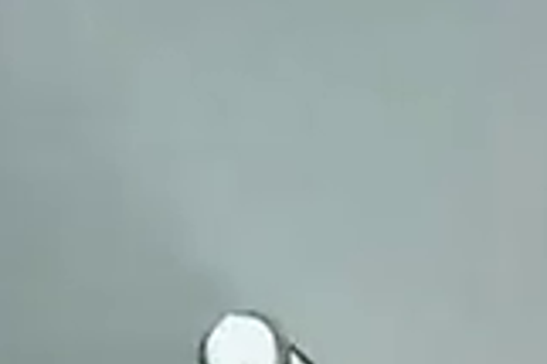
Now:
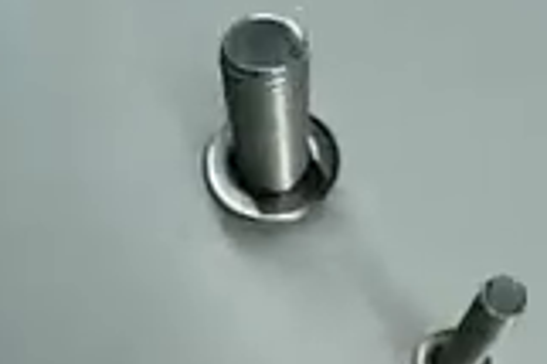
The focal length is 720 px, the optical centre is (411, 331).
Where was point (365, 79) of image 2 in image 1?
[364, 289]
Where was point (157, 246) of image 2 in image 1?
out of view
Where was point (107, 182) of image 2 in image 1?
out of view
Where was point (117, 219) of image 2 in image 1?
out of view
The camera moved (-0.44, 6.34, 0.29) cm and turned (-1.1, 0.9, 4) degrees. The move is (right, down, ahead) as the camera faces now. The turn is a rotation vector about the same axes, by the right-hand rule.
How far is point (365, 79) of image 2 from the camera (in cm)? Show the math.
Match in image 1: (364, 289)
Lens distortion: too large to triangulate
Depth by eye ≈ 21.7 cm
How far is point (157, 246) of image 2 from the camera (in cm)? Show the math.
Match in image 1: out of view, so can't triangulate
Depth by eye ≈ 19.1 cm
